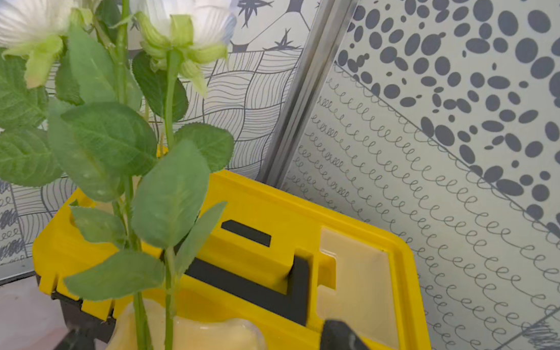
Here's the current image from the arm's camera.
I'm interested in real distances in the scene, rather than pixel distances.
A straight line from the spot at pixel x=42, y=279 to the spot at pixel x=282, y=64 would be 379 mm long.
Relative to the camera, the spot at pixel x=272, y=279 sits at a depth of 332 mm.
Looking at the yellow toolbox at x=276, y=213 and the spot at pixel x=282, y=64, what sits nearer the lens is the yellow toolbox at x=276, y=213.
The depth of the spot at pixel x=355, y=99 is 480 mm.
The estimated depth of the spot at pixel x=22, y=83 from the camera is 164 mm.
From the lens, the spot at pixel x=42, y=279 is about 271 mm away.
